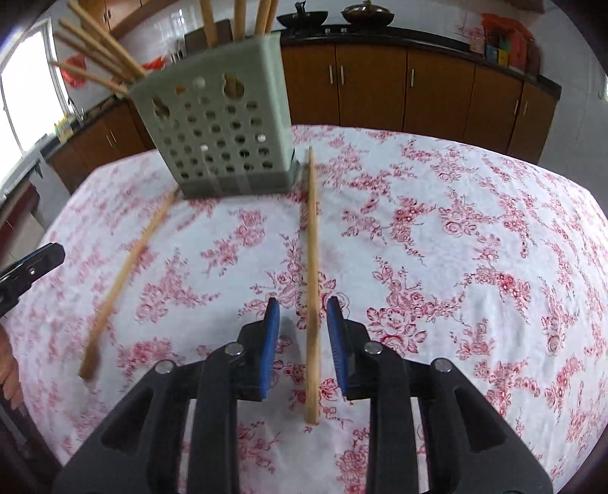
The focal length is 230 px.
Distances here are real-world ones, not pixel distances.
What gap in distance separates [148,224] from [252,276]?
0.15 meters

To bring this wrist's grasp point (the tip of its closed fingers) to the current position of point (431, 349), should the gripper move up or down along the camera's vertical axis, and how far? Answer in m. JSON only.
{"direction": "down", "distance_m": 0.024}

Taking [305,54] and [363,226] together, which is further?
[305,54]

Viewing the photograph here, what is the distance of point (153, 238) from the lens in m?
0.20

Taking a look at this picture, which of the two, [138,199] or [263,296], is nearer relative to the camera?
[263,296]

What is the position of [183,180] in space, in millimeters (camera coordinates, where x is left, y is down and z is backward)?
(124, -71, -214)

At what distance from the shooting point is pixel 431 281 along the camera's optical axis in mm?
143

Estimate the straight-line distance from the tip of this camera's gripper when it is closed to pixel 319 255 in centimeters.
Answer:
5.1

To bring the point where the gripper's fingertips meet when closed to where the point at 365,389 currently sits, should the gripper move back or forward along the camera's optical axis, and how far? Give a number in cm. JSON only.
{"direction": "back", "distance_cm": 6.3}

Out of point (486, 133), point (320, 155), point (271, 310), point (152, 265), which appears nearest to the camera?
point (271, 310)

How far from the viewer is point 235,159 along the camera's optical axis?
0.19 metres

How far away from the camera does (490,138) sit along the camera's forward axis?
1.01 meters

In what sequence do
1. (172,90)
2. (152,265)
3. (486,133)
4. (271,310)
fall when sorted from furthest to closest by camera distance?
(486,133) → (152,265) → (172,90) → (271,310)

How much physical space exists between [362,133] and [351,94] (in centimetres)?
105.4

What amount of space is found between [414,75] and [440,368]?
136.8 cm

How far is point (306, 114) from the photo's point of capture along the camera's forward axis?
1205mm

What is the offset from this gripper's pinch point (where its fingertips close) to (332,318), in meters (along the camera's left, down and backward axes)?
(-0.012, -0.004, 0.026)

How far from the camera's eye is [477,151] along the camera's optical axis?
0.25 meters

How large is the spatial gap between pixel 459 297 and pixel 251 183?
7.86 inches

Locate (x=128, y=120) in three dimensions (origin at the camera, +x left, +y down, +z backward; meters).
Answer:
(1.328, -0.967, -1.198)

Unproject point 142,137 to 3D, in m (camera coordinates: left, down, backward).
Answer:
(1.278, -0.879, -1.376)

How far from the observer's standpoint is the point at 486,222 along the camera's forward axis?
169 millimetres

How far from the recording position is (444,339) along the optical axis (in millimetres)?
117

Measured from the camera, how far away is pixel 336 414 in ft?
0.33

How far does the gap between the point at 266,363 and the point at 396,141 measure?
294 mm

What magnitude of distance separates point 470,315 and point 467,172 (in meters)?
0.19

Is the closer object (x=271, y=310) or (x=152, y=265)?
(x=271, y=310)
